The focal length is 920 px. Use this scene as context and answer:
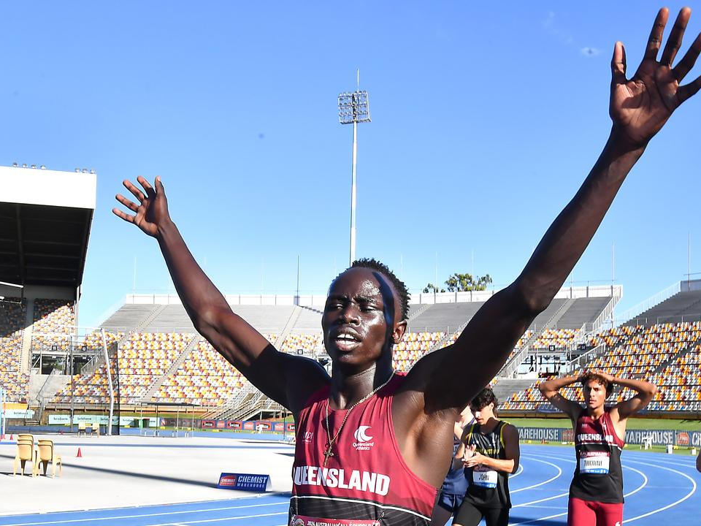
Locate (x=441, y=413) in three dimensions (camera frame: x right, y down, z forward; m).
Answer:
(0.25, 0.42, 2.56)

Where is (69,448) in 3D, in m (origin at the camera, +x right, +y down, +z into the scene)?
(-9.15, 6.05, 30.03)

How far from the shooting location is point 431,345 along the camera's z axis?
57.1 meters

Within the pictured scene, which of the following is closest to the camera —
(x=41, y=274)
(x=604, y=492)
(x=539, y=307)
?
(x=539, y=307)

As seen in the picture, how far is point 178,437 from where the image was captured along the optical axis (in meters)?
41.8

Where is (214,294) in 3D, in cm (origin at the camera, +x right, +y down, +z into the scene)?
(-50, 11, 337)

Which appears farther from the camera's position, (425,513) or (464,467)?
(464,467)

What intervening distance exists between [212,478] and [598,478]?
522 inches

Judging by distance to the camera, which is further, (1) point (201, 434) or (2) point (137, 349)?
(2) point (137, 349)

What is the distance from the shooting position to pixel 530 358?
53271 mm

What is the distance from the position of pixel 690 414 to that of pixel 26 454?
2835 cm

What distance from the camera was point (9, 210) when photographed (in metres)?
38.3

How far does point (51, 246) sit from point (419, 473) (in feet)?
147

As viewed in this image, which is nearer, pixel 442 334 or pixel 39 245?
pixel 39 245

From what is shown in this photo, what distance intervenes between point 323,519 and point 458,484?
617 centimetres

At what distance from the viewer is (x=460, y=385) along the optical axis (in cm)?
249

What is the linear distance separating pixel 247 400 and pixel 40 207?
20774 millimetres

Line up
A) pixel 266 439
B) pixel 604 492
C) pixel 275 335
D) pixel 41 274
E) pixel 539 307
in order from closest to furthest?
pixel 539 307, pixel 604 492, pixel 266 439, pixel 41 274, pixel 275 335

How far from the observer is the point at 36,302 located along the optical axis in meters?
52.9

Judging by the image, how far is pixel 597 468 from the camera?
719 centimetres

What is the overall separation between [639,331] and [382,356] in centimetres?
5038

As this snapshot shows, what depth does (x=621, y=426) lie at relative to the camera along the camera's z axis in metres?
7.64

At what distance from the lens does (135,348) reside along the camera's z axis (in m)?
58.7
